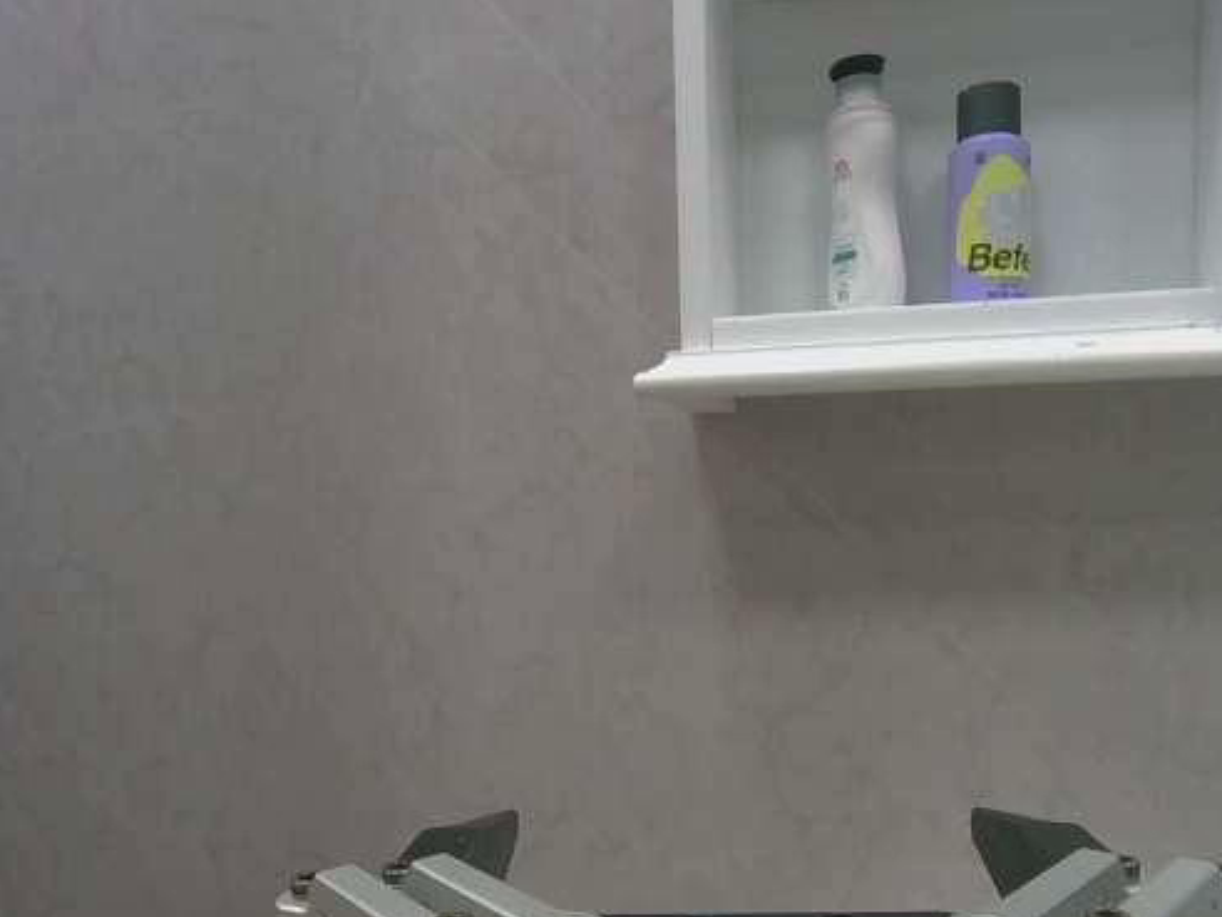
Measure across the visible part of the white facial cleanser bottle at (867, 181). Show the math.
Real size ~ 3.5 cm
Opposite edges: (833, 181), (895, 181)
Size in the image = 895 - 833 = 62 px
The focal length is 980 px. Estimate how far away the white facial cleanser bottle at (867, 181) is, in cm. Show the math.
Depth = focal length * real size / size in the image = 980 * 3.5 / 62 = 55.3 cm
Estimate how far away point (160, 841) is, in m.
0.767
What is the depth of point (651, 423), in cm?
63.3
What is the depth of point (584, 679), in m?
0.664
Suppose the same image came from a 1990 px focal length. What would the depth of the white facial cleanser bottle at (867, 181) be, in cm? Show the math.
Depth = focal length * real size / size in the image = 1990 * 3.5 / 62 = 112.3 cm
